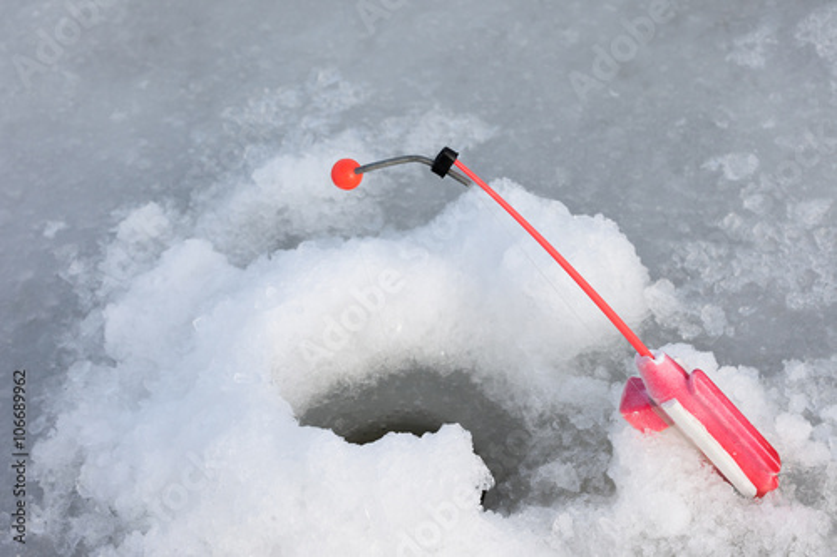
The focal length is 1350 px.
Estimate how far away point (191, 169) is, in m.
0.852
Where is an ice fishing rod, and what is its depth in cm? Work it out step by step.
Position in the image: (653, 368)
Opposite edges: (338, 161), (777, 485)
Apparent size = sqrt((777 - 338)**2 + (485 - 161)**2) = 546 px
Real size ~ 27.0 cm
Depth = focal length * real size / apparent size = 1350 * 27.0 / 546 = 66.8 cm
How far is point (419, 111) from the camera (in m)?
0.864
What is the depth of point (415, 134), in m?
0.850
